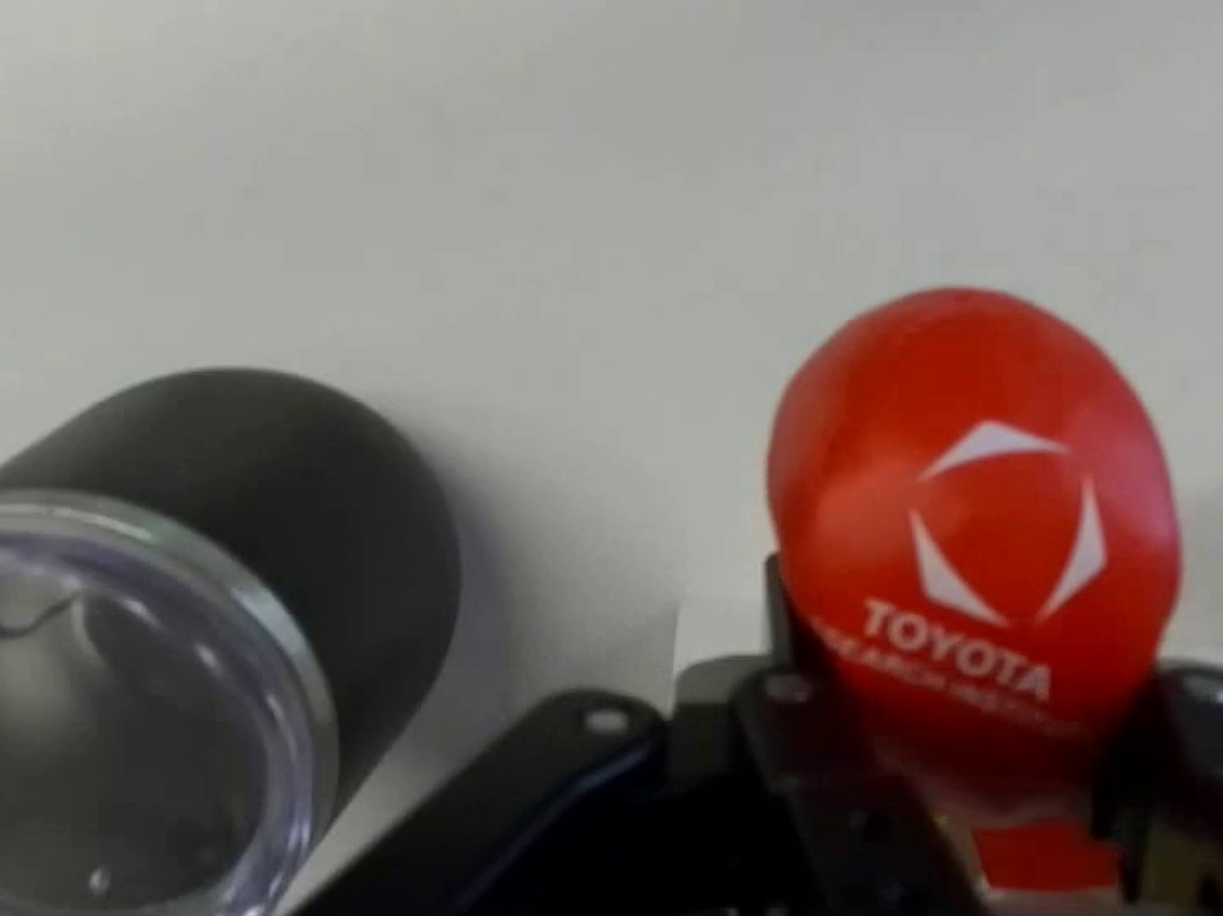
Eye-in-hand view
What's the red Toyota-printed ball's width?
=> 4.4 cm
